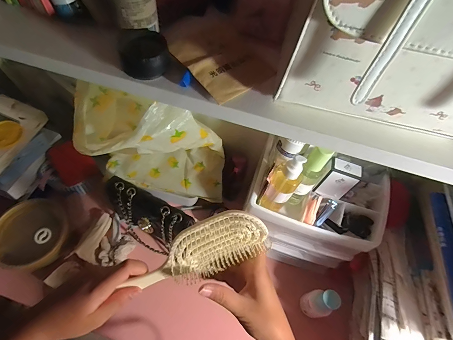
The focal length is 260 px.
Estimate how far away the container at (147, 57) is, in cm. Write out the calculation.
Endpoints: (118, 54), (169, 54)
Actual size ≈ 4.8 cm
Size in the image = 169 - 118 = 51 px
Distance from the camera = focal length · actual size / size in the image = 260 · 4.8 / 51 = 24.5 cm
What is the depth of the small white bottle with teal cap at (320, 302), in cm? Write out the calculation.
Endpoints: (299, 303), (341, 303)
Actual size ≈ 9.0 cm
Size in the image = 341 - 299 = 42 px
Distance from the camera = focal length · actual size / size in the image = 260 · 9.0 / 42 = 55.7 cm
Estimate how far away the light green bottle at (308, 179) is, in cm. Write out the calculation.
Endpoints: (324, 148), (295, 204)
Actual size ≈ 10.8 cm
Size in the image = √((324 - 295)² + (204 - 148)²) = 63 px
Distance from the camera = focal length · actual size / size in the image = 260 · 10.8 / 63 = 44.6 cm
